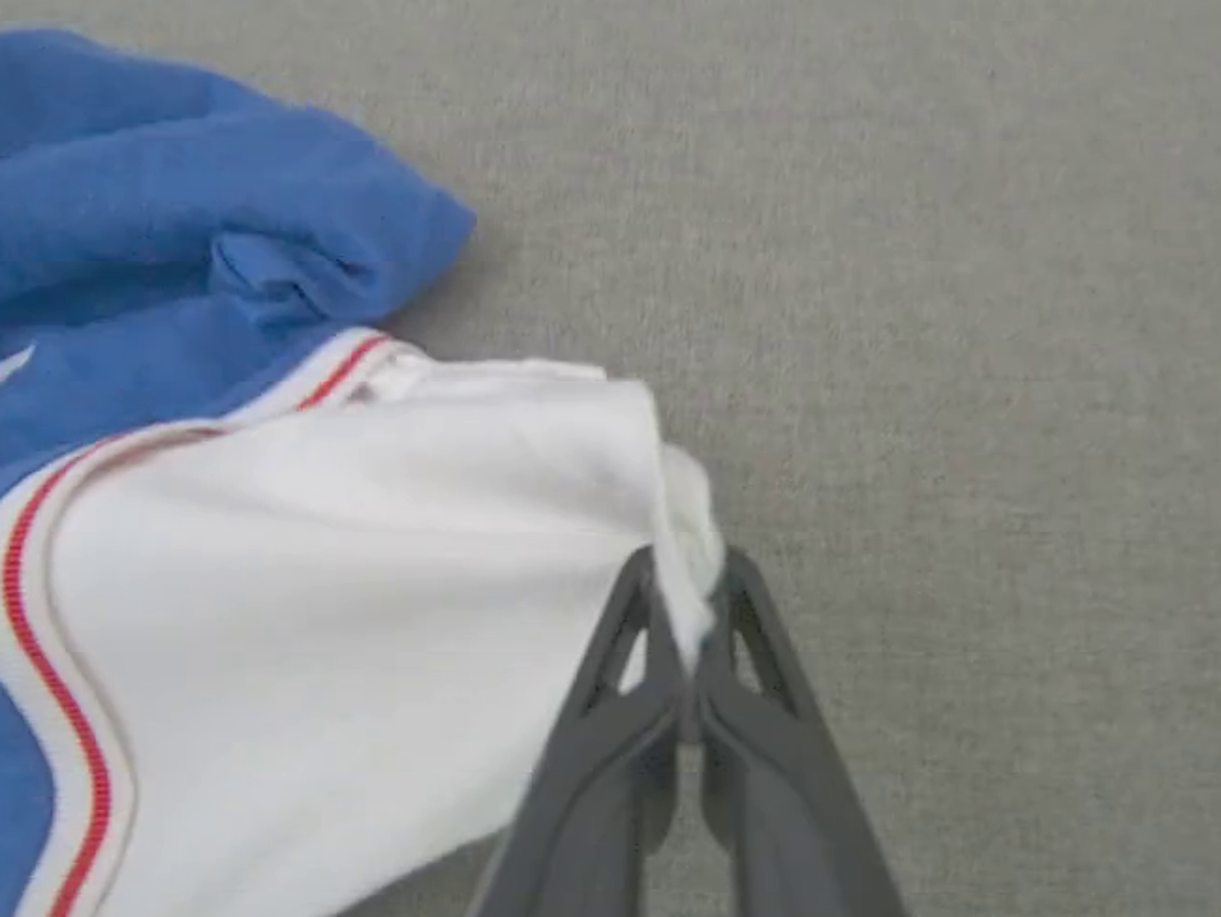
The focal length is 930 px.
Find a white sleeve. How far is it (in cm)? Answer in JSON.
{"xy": [333, 566], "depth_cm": 13.8}
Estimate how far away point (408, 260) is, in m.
0.21
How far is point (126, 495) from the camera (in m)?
0.14
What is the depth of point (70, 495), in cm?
14.1
